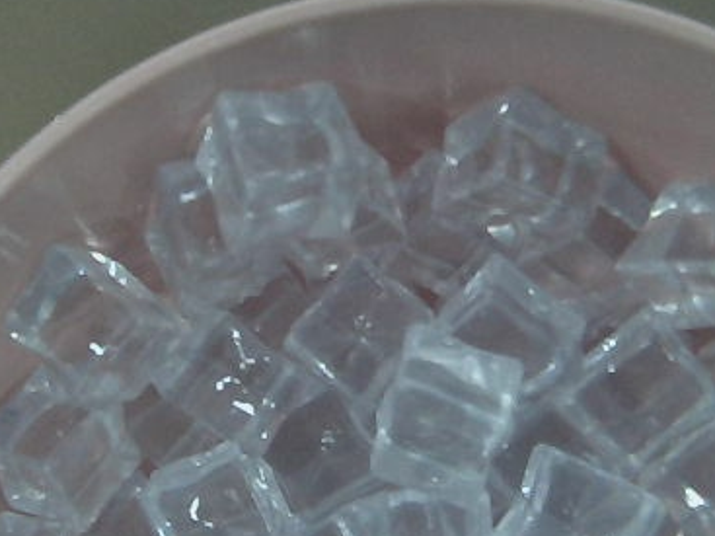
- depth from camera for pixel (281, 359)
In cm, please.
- about 18.4 centimeters
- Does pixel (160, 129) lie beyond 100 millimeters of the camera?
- yes
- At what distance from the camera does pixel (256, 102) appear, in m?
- about 0.166 meters
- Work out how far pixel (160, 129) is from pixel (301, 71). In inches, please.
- about 1.1 inches
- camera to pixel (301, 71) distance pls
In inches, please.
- about 6.5 inches
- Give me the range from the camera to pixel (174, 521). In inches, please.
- about 7.1 inches
